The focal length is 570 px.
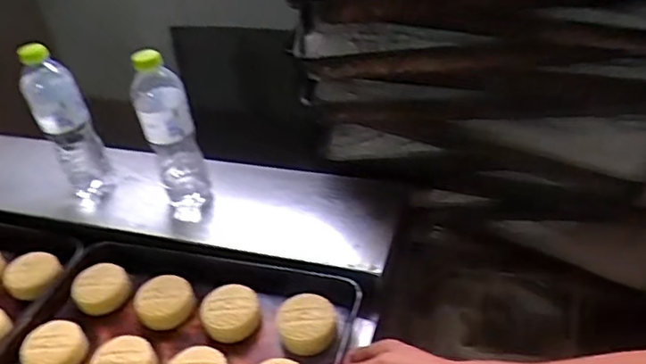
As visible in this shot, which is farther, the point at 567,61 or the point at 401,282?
the point at 401,282

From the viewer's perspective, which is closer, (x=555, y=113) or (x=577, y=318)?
(x=555, y=113)

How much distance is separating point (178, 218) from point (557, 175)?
578mm

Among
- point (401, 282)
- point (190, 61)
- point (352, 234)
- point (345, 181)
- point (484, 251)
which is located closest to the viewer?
point (352, 234)

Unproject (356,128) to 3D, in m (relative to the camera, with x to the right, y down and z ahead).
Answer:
(0.057, -0.090, 0.972)

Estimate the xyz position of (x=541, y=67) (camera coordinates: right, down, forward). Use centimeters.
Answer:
(30.7, -16.1, 80.9)

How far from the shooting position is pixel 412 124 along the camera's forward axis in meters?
0.906

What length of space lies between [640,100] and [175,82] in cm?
65.4

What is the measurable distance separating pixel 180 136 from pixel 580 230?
25.85 inches

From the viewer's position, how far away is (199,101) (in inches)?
60.90

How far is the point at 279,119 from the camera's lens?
158.2 cm

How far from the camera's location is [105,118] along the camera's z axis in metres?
1.720

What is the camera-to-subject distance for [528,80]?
83.5 centimetres

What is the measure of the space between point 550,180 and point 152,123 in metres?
0.607

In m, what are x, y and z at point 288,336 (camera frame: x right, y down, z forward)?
(-0.038, 0.169, 0.629)

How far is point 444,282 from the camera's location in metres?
1.149

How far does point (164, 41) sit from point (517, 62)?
93.6 cm

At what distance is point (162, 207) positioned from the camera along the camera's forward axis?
0.809 meters

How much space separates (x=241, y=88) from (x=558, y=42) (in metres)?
0.899

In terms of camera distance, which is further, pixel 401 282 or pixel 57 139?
pixel 401 282

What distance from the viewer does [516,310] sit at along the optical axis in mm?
1249

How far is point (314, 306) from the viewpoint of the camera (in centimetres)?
65.6

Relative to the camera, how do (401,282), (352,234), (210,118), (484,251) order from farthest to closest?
(210,118) > (401,282) > (484,251) > (352,234)
